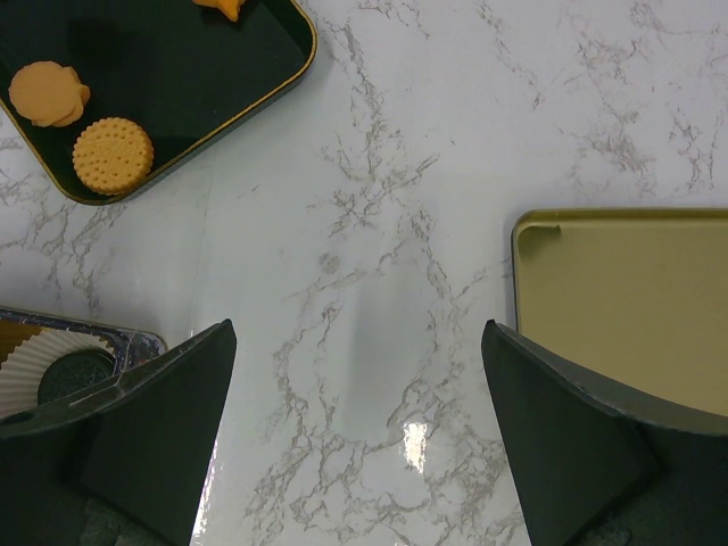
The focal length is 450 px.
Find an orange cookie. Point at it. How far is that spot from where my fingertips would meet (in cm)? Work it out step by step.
Where the fingertips would meet: pixel (356, 336), depth: about 14.9 cm
Orange cookie: pixel (112, 152), depth: about 26.8 cm
Forward = object depth - fingertip depth = 26.8 - 14.9 = 11.9 cm
Right of the fingertips: about -15.0 cm
Down from the fingertips: about -9.4 cm
Total distance = sqrt(forward^2 + right^2 + down^2) = sqrt(11.9^2 + (-15.0)^2 + (-9.4)^2) = 21.3 cm
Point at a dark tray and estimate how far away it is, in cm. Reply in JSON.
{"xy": [165, 65], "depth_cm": 29.2}
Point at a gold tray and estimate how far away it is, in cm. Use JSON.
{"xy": [622, 289], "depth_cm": 26.8}
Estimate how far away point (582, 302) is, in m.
0.266
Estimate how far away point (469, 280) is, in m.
0.272
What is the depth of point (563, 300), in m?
0.266
